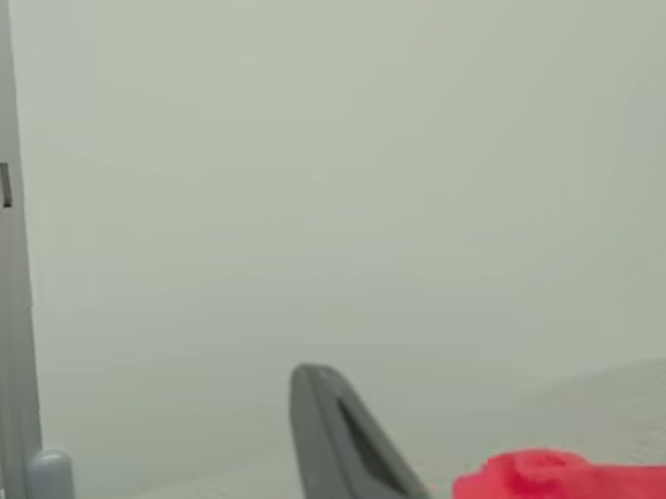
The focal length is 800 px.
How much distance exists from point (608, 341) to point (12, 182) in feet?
2.432

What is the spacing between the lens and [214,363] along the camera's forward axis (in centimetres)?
72.5

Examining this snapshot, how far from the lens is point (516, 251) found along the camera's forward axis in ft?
2.982

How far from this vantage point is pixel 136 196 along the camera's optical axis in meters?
0.636

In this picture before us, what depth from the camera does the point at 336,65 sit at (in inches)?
28.18

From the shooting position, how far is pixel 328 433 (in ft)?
0.310

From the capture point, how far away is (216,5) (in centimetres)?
63.6

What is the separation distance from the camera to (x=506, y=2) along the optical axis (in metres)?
0.807

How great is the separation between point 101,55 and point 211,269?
20.6 centimetres

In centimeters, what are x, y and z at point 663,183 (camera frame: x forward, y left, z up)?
(101.3, -35.0, 6.7)

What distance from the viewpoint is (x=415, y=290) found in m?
0.841

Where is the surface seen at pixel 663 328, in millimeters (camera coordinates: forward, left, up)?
(1096, -388, -101)

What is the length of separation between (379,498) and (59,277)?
574 millimetres

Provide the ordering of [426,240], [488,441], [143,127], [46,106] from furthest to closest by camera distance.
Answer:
[426,240] > [143,127] > [46,106] > [488,441]

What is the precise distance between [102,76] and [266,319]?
0.893 feet

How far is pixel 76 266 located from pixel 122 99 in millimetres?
136

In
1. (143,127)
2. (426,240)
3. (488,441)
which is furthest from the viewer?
(426,240)

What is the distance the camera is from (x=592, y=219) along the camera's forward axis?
37.90 inches

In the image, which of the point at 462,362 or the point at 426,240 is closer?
the point at 426,240

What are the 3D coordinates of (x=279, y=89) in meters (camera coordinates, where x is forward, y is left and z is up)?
(0.689, 0.046, 0.132)

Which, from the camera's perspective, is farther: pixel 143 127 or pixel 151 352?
pixel 151 352

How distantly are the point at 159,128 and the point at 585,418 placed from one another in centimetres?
36.5
